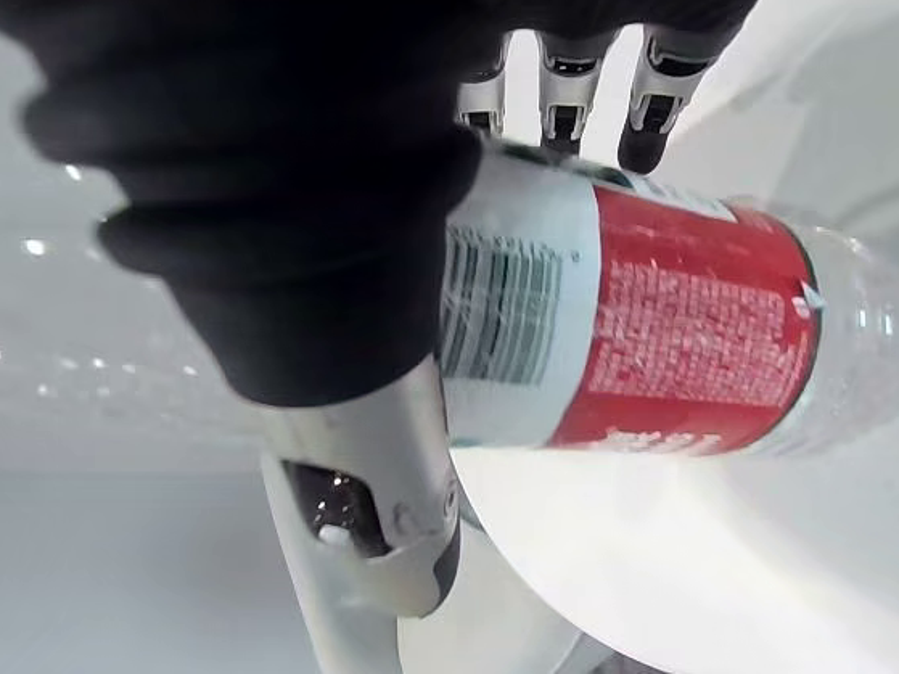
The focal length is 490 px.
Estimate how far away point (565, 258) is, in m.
0.079
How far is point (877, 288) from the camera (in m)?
0.107
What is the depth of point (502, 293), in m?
0.077
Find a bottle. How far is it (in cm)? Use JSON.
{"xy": [626, 312], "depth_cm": 8.3}
